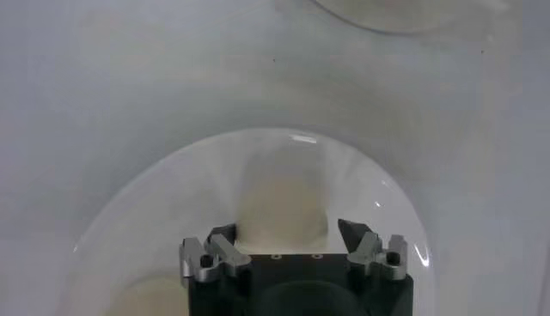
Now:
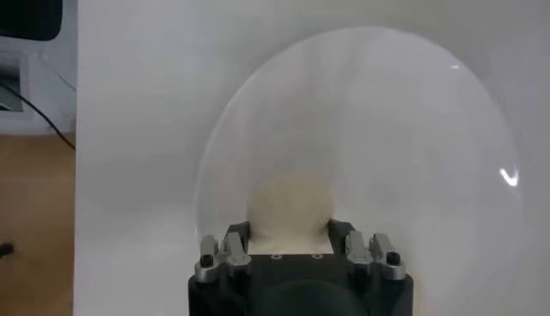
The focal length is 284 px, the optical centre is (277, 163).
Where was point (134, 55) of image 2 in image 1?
[17, 119]
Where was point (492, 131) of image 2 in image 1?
[413, 244]
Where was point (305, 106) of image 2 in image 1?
[212, 199]
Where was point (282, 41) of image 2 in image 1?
[199, 122]
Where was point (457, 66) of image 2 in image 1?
[383, 175]
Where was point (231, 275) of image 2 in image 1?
on the gripper
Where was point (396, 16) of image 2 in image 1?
[331, 109]
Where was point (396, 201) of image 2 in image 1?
hidden
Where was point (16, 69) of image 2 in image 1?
out of view
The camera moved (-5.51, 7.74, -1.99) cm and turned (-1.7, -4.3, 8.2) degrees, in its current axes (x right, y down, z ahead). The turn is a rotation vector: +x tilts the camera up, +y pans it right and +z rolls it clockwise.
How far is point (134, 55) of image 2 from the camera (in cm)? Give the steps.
In image 1: (17, 119)
Lens distortion: small
With the camera's turn undone = (17, 119) rotated by (1.7, 4.3, -8.2) degrees = (49, 147)
Disparity in y = 147 - 55 = 92 px
Pixels from centre = 147 - 163 = -16 px
Depth = (focal length * move down - pixels from centre * move ahead) / disparity = (284 * 7.74 - (-16) * (-1.99)) / 92 = (2198.16 - 31.84) / 92 = 2166.32 / 92 = 23.5 cm
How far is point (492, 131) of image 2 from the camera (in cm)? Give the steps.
In image 1: (413, 244)
Lens distortion: small
With the camera's turn undone = (413, 244) rotated by (1.7, 4.3, -8.2) degrees = (449, 216)
Disparity in y = 216 - 131 = 85 px
Pixels from centre = 216 - 163 = 53 px
Depth = (focal length * move down - pixels from centre * move ahead) / disparity = (284 * 7.74 - 53 * (-1.99)) / 85 = (2198.16 - (-105.47)) / 85 = 2303.63 / 85 = 27.1 cm
